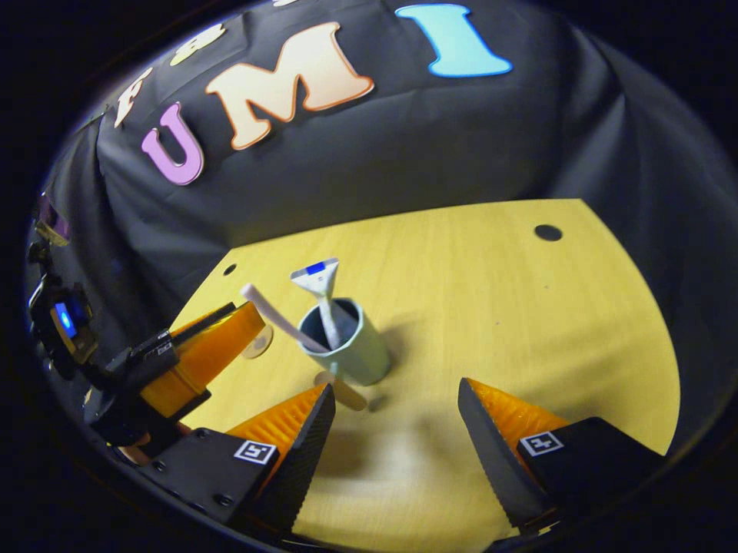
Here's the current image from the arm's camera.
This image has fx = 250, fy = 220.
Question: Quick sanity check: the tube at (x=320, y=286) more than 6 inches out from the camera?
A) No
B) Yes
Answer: B) Yes

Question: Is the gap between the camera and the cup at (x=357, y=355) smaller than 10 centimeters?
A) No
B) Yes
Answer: A) No

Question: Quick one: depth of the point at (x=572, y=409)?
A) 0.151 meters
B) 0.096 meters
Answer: A) 0.151 meters

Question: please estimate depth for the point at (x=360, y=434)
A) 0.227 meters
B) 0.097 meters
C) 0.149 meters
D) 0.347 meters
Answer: A) 0.227 meters

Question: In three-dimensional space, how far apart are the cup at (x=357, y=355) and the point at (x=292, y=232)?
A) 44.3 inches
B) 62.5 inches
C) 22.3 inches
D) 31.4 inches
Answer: C) 22.3 inches

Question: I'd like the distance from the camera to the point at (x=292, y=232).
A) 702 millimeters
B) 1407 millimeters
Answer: A) 702 millimeters

